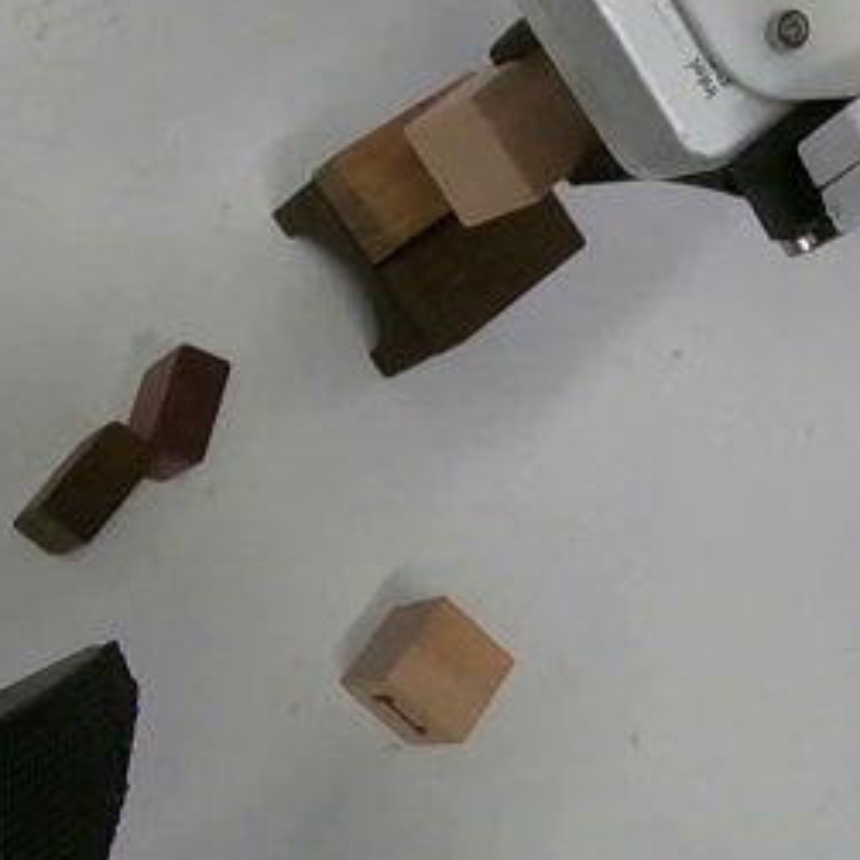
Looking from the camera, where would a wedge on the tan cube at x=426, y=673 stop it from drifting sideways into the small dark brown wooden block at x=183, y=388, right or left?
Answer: Left
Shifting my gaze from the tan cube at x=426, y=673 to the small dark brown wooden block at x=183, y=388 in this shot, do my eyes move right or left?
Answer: Left
